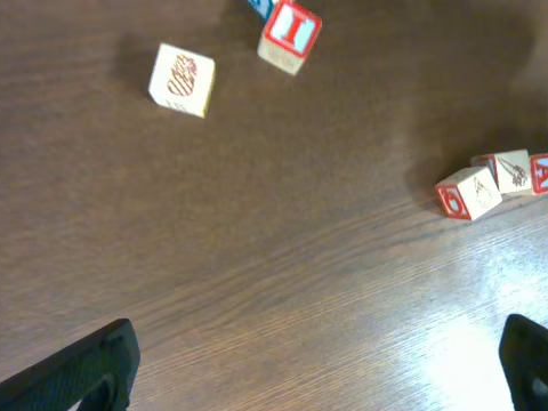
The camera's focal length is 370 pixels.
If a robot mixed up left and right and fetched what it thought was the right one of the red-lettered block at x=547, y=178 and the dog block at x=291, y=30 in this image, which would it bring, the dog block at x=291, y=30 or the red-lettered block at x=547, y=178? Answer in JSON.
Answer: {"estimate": "the dog block"}
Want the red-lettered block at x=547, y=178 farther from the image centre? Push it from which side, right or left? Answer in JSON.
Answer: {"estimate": "left"}
